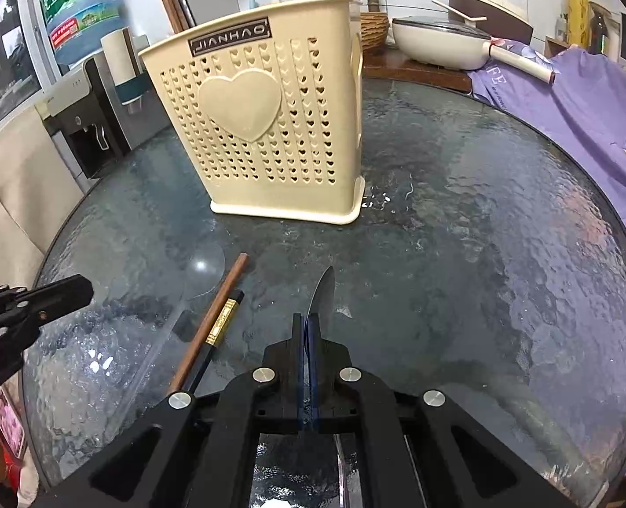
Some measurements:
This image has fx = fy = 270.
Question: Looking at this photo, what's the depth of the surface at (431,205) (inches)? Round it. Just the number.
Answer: 8

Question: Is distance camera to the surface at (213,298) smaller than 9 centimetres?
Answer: no

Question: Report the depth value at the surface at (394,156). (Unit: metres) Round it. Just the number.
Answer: 0.26

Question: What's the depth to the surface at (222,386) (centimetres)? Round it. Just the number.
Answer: 14

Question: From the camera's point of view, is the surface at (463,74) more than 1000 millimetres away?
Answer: no

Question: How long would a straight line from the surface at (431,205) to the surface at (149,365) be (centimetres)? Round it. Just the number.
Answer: 24

